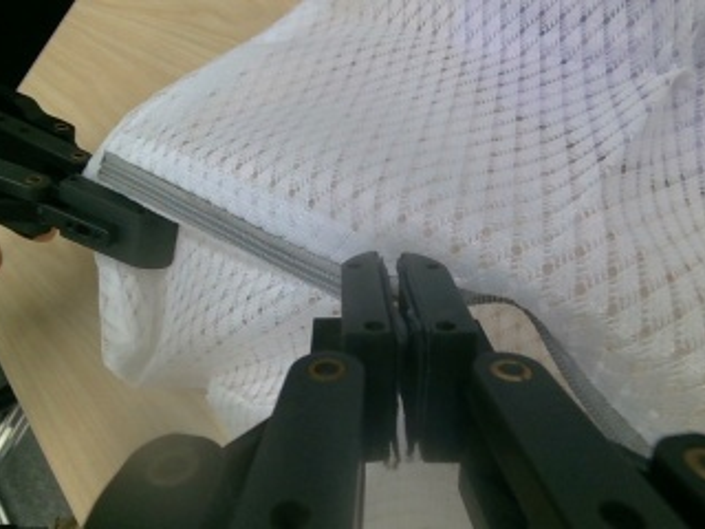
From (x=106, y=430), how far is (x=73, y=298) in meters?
0.082

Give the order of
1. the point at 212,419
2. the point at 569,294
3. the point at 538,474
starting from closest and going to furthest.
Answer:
the point at 538,474, the point at 569,294, the point at 212,419

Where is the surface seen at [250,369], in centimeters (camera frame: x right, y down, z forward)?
(-3.6, 3.6, 16.6)

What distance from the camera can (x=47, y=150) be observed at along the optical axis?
0.153 m

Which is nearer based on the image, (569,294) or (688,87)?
(569,294)

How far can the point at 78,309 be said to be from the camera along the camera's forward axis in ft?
0.860

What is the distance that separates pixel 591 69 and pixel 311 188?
101mm

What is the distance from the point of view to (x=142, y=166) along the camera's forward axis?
0.141m

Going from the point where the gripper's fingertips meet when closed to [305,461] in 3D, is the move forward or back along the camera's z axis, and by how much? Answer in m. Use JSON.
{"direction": "back", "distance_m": 0.060}

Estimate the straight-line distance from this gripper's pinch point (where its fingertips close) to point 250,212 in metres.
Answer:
0.044

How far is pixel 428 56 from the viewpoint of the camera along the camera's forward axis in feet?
0.573

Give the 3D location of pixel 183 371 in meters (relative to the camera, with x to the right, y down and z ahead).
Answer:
(-0.062, 0.039, 0.175)

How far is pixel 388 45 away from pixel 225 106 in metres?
0.069

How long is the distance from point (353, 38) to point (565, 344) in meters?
0.140

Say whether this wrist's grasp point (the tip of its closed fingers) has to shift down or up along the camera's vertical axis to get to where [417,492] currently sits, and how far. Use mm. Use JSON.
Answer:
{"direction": "down", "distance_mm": 63}

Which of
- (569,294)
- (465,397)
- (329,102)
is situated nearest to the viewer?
(465,397)

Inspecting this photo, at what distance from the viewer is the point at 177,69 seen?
0.280 metres

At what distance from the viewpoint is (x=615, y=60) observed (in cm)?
14.8

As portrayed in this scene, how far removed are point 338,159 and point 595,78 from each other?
8.8 cm

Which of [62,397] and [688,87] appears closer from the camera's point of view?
[688,87]

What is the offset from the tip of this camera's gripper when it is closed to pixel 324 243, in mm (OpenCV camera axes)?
(-14, -11, 2)

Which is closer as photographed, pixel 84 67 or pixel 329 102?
pixel 329 102

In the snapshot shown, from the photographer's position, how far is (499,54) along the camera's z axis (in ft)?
0.558

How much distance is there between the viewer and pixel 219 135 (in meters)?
0.140

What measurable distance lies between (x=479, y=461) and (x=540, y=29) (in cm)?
14.9

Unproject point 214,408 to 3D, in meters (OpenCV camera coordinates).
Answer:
(-0.057, 0.059, 0.196)

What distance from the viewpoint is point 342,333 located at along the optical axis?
0.246 ft
